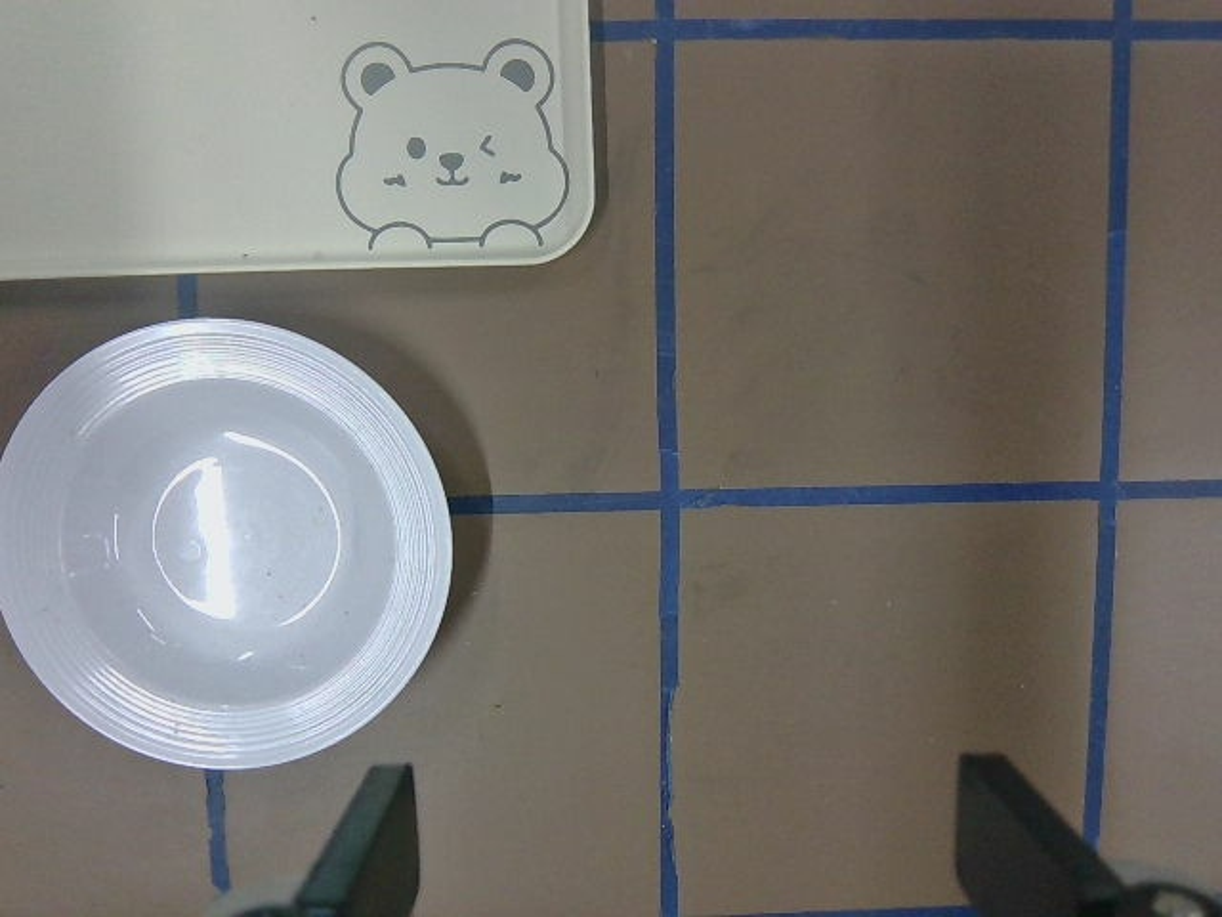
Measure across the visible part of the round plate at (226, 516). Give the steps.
Actual span ~ 22.2 cm
Edges: (225, 321), (225, 767)
Span in pixels = 767 - 321 = 446 px
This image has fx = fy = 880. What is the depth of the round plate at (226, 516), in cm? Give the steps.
Depth = focal length * actual span / span in pixels = 880 * 22.2 / 446 = 43.8 cm
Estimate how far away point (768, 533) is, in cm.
47.0
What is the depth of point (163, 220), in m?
0.439
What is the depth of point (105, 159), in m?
0.435
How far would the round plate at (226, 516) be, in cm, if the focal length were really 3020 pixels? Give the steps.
Depth = focal length * actual span / span in pixels = 3020 * 22.2 / 446 = 150.3 cm
